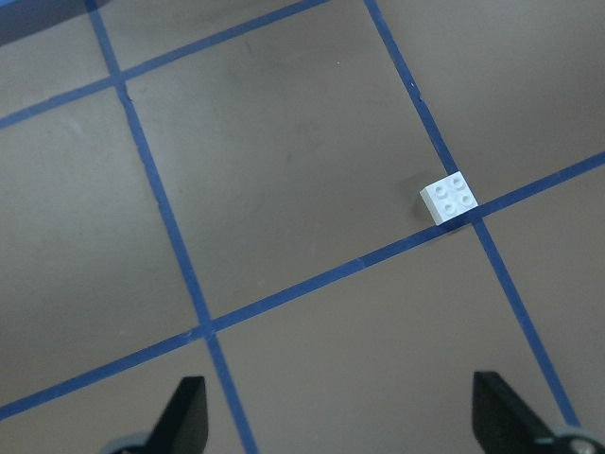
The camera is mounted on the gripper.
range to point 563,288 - 14.1 inches
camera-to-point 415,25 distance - 15.7 inches
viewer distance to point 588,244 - 14.3 inches
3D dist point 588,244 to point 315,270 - 8.9 inches
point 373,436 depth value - 13.4 inches
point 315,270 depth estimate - 14.3 inches
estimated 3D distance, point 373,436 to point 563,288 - 7.7 inches
